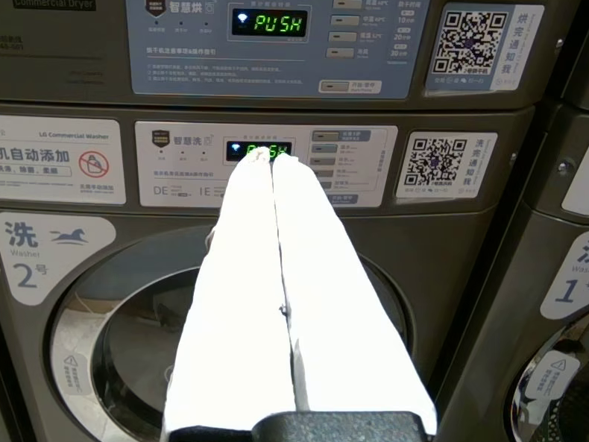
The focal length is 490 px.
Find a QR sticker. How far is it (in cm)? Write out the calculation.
Location: (473, 29)
Edges: (470, 74), (471, 11)
Apparent span = √((471 - 470)² + (74 - 11)²) = 63 px
Physical span ≈ 6.0 cm
Depth = focal length × physical span / apparent span = 490 × 6.0 / 63 = 46.7 cm
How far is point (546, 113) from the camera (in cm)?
56.0
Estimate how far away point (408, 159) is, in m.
0.541
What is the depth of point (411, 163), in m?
0.545
